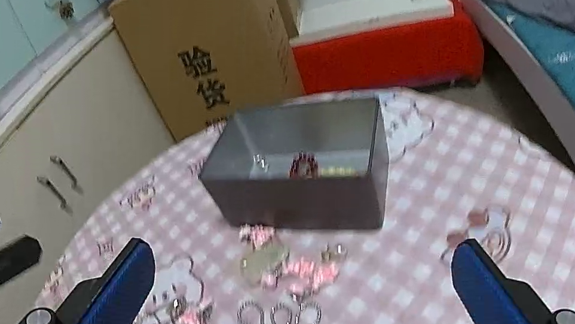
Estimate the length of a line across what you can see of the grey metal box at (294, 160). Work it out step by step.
Real size ≈ 11.2 cm
Opposite edges: (294, 104), (294, 228)
Apparent size = 228 - 104 = 124 px
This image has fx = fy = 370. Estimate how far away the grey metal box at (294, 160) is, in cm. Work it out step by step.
Depth = focal length * real size / apparent size = 370 * 11.2 / 124 = 33.4 cm
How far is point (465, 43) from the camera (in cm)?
134.7
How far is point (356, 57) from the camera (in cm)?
141.6
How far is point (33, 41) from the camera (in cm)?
79.8
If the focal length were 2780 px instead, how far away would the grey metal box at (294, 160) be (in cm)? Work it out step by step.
Depth = focal length * real size / apparent size = 2780 * 11.2 / 124 = 251.1 cm
